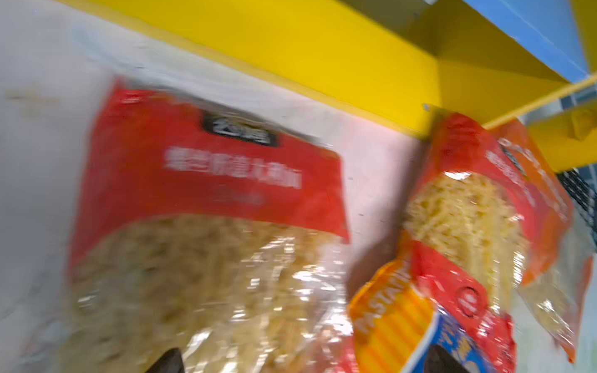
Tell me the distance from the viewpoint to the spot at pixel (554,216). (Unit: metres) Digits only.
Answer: 0.349
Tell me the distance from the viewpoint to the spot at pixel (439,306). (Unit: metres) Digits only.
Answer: 0.221
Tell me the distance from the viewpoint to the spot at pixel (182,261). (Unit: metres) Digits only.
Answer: 0.137
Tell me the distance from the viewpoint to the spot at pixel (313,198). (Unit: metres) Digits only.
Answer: 0.180
